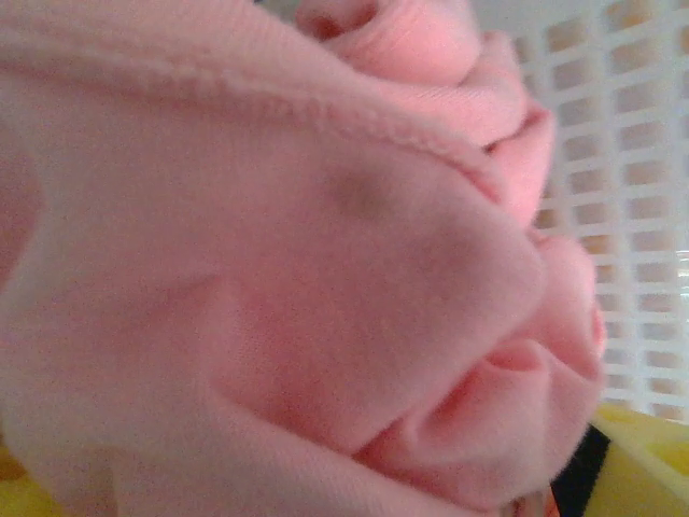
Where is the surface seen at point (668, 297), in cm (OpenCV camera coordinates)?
(10.3, 1.2, 13.1)

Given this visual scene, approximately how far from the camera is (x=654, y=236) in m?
0.13

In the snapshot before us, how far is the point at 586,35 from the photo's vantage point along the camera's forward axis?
0.12m

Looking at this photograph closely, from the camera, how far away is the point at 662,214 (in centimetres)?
12.2

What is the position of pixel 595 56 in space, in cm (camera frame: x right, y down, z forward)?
(7.1, -5.6, 11.6)

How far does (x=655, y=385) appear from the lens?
0.15 m

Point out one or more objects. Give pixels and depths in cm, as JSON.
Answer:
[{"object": "crumpled salmon-pink t-shirt", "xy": [269, 269], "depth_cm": 7.8}]

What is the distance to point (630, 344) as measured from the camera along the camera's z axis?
145 mm

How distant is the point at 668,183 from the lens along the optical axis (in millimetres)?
118

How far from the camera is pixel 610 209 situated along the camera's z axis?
13.0 cm

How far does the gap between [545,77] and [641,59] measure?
0.077 feet

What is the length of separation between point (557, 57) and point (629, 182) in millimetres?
42

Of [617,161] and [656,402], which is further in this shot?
[656,402]

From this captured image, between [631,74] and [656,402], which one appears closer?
[631,74]

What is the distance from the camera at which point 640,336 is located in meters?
0.14
